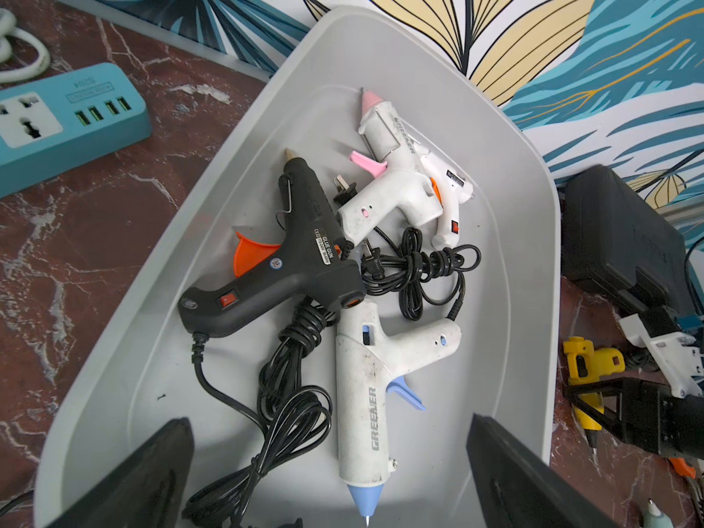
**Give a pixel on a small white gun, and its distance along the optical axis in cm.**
(450, 201), 37.9 cm

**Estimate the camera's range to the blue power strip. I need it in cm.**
Roughly 18.9 cm.

